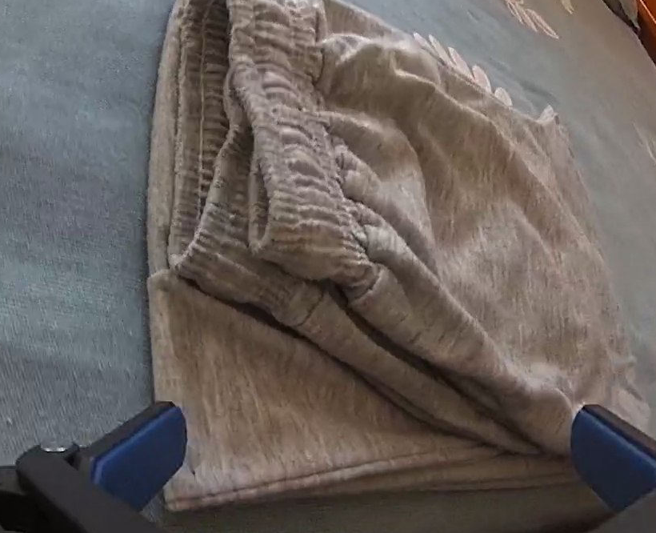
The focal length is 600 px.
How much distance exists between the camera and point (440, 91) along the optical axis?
0.773 ft

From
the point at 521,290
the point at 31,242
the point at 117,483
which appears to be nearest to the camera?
the point at 117,483

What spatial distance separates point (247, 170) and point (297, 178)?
0.64 inches

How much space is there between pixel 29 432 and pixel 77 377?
21 mm

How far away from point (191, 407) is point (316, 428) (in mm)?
39

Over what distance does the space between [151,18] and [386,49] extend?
93 mm

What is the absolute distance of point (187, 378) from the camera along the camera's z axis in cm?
15.5

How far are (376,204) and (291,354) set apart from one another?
0.057 meters

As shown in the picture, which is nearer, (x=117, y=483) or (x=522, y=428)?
(x=117, y=483)

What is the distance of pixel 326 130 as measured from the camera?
0.624ft

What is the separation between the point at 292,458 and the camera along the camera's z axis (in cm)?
16.2

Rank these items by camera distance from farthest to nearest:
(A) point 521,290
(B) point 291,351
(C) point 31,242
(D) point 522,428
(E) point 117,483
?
(A) point 521,290, (D) point 522,428, (B) point 291,351, (C) point 31,242, (E) point 117,483

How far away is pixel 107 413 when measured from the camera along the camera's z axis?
5.79 inches

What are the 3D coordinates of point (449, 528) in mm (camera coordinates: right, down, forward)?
(42, 95, 197)

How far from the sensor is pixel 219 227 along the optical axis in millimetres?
166

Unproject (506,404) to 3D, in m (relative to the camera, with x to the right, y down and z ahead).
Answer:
(0.064, 0.050, 0.206)

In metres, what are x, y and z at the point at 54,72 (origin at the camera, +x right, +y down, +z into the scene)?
(-0.092, -0.064, 0.175)

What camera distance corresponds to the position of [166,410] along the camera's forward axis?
0.127 meters

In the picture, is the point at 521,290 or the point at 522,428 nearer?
the point at 522,428

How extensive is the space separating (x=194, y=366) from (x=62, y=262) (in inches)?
1.88

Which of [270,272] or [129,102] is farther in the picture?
[129,102]

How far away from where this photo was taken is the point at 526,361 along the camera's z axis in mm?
241

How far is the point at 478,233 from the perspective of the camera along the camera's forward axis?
0.249 metres
